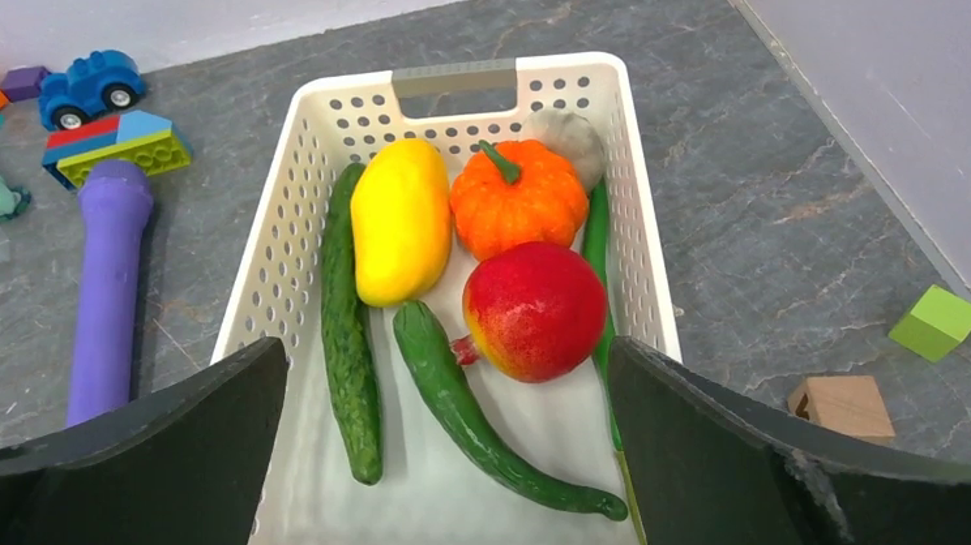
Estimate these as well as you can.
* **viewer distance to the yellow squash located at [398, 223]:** 33.3 centimetres
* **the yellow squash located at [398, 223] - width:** 6.1 centimetres
